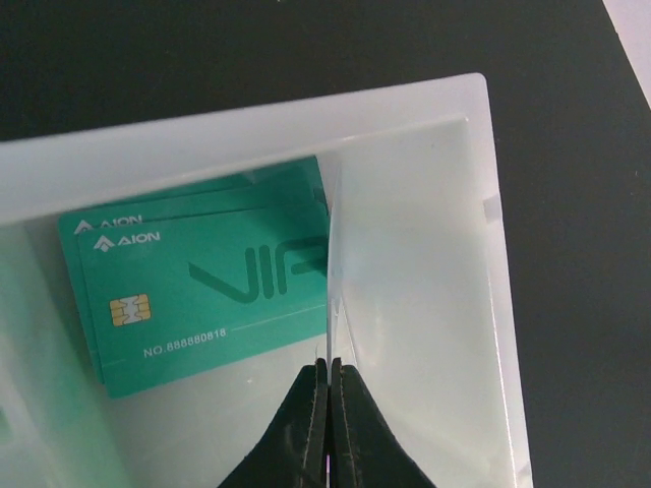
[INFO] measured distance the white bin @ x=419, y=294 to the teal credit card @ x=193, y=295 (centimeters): 7.6
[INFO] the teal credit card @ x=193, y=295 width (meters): 0.053
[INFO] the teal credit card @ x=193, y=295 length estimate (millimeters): 82
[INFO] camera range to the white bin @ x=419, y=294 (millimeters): 133
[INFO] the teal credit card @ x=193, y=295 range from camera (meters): 0.135
